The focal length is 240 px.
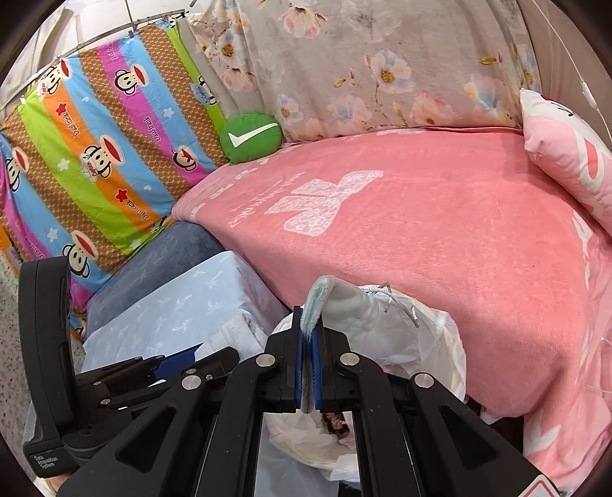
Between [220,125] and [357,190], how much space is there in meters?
1.083

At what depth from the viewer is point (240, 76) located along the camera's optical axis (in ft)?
3.090

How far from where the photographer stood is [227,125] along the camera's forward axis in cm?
115.5

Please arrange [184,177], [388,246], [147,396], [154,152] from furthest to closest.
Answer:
[184,177], [154,152], [388,246], [147,396]

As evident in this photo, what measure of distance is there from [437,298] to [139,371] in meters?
0.318

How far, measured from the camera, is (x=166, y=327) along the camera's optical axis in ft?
1.467

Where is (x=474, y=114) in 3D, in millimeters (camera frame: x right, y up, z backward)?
(540, 464, -520)

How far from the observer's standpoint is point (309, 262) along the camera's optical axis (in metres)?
0.417

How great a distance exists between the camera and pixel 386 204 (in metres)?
0.431

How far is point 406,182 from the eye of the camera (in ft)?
1.530

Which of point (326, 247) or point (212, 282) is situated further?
point (212, 282)

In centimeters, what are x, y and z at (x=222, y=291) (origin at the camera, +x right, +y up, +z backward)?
(-18.2, -7.3, -48.0)

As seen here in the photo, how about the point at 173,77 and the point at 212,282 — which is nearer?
the point at 212,282

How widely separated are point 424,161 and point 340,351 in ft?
1.876

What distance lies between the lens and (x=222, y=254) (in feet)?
2.012

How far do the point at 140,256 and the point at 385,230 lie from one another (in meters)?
1.091

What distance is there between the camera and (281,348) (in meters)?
0.093
